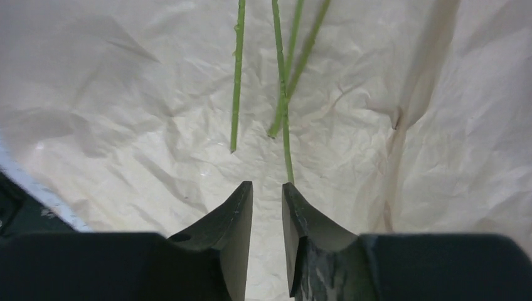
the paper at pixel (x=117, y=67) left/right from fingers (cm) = 14 left
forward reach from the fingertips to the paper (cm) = 14
